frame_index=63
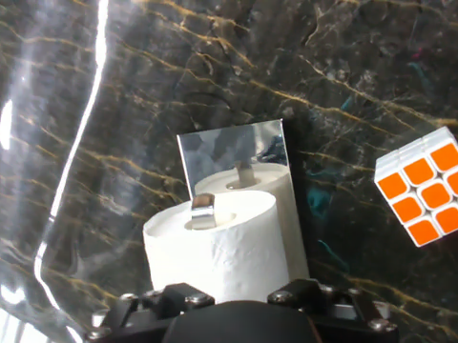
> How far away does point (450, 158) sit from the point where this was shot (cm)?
25.4
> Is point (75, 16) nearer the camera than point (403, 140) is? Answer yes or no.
no
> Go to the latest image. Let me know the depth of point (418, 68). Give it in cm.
29.7
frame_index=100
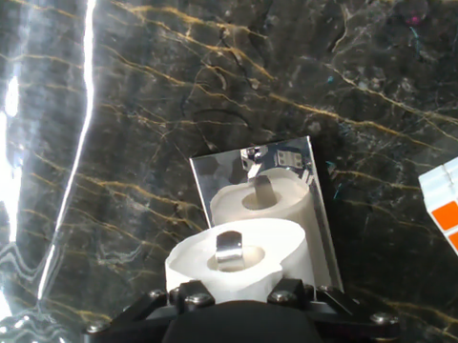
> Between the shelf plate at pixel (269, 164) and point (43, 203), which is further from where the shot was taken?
point (43, 203)
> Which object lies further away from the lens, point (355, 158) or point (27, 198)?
point (27, 198)
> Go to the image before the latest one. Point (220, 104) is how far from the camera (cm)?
36.7
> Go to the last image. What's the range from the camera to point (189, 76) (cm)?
32.6
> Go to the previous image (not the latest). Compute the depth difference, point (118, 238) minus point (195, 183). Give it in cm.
6.0
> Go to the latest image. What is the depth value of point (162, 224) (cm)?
37.7
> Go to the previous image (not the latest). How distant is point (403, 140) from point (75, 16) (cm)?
31.0
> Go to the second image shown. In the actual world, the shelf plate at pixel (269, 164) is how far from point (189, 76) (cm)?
9.0
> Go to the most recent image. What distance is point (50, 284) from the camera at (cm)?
44.0
